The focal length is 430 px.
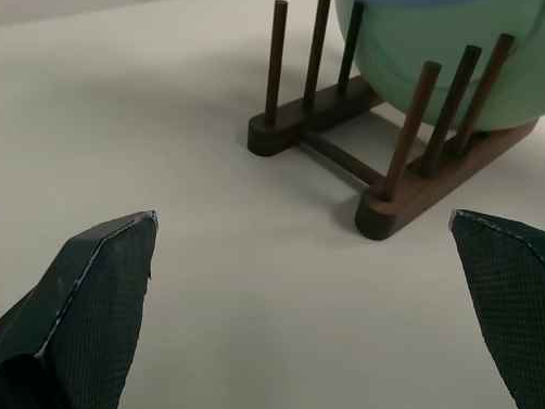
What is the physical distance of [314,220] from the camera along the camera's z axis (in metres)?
0.24

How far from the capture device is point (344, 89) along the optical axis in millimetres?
315

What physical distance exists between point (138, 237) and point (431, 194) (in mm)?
193

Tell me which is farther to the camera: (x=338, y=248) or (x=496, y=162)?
(x=496, y=162)

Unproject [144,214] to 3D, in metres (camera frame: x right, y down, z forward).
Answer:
(-0.028, 0.002, 0.094)

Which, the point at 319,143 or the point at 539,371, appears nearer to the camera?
the point at 539,371

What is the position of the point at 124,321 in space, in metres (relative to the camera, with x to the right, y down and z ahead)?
(-0.028, 0.022, 0.081)

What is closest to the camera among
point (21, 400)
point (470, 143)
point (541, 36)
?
point (21, 400)

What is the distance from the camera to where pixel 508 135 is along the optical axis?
29.8cm

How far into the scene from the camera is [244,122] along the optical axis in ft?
1.00

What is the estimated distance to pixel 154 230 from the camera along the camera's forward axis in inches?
3.96

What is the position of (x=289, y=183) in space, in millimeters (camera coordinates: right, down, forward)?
(10, -12, 258)

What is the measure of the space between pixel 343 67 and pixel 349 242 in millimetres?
142

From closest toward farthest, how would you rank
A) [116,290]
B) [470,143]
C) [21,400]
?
1. [21,400]
2. [116,290]
3. [470,143]

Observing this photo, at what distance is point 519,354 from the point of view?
0.08m

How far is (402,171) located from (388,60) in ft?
0.35

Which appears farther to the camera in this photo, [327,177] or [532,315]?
[327,177]

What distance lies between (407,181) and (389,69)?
0.09 meters

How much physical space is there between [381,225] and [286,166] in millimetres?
76

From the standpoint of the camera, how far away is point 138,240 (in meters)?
0.09

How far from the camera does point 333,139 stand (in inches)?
11.89

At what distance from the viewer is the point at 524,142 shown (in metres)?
0.32

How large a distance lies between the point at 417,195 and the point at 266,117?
0.10 meters
